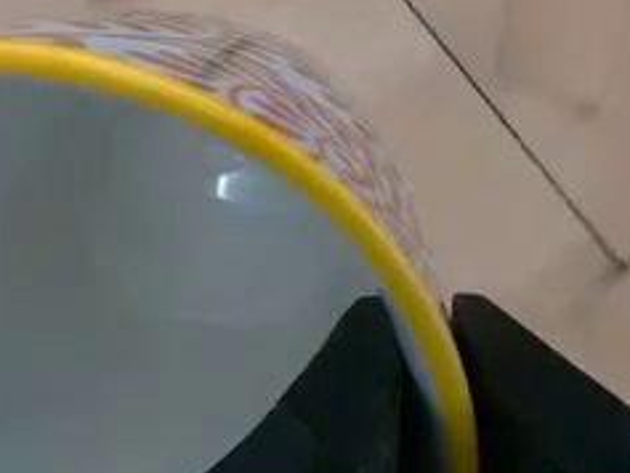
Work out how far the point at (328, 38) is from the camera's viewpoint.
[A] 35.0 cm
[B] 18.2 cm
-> A
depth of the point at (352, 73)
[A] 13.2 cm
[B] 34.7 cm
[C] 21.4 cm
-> B
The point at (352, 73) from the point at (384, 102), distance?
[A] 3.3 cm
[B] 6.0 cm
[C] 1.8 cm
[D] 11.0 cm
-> C
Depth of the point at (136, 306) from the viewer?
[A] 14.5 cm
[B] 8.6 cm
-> A
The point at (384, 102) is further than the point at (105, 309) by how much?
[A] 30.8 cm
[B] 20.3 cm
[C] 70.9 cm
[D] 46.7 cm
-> B
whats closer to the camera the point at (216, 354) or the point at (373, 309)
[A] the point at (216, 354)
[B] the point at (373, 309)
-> B
